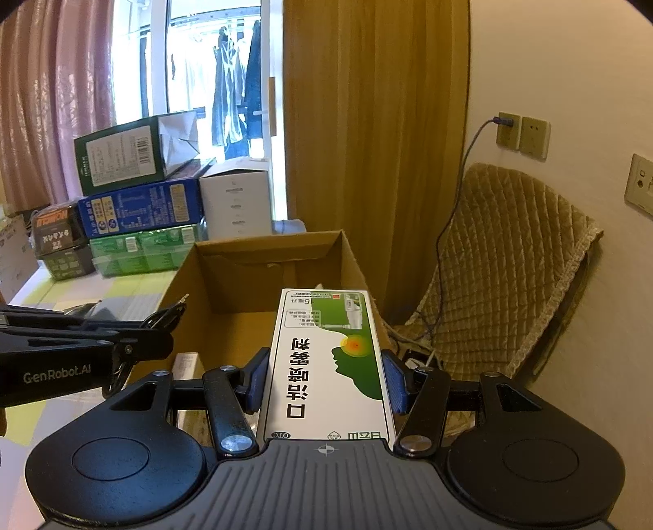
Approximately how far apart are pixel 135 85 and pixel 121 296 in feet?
4.866

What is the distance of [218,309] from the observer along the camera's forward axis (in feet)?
1.509

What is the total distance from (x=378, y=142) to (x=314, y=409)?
74.4cm

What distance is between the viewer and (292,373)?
4.81 inches

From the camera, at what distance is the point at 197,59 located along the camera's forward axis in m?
1.546

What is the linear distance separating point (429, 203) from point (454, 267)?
0.209 metres

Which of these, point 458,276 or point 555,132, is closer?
point 555,132

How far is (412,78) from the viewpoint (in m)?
0.631

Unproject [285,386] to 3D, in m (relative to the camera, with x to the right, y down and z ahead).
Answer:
(-0.016, 0.042, 0.116)

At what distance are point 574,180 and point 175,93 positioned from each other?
6.542 feet

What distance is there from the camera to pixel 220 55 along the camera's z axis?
1563 millimetres

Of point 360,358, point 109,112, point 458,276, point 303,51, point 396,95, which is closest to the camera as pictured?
point 360,358

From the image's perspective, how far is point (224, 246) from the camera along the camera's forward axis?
40.3cm

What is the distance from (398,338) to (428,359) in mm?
135

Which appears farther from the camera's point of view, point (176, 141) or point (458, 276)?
point (458, 276)

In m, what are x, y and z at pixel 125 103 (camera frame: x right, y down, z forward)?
(-1.063, -0.950, 1.163)

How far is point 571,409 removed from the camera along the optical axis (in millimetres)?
459

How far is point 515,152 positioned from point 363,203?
1.399ft

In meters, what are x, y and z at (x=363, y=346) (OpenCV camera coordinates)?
(0.018, 0.030, 0.138)

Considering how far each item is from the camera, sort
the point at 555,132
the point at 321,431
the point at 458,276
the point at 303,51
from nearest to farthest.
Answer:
the point at 321,431, the point at 555,132, the point at 303,51, the point at 458,276

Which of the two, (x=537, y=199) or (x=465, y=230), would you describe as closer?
(x=537, y=199)

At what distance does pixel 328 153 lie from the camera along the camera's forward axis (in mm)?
710

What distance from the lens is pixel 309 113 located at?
0.645m
